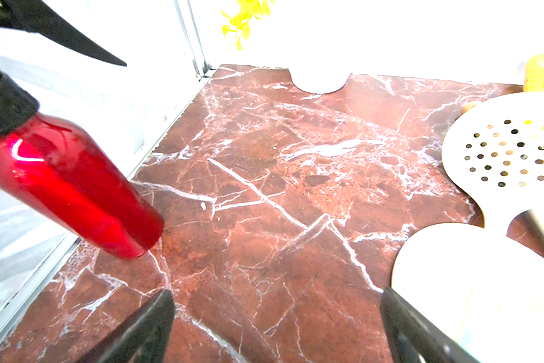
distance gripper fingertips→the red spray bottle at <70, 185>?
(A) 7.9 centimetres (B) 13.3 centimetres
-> (B)
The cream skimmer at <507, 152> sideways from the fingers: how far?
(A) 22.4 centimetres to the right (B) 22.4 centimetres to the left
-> (A)
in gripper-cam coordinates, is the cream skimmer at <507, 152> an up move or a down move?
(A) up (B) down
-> (A)
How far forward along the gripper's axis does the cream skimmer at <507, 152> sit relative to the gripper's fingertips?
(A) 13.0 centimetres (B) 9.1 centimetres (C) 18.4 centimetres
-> (A)
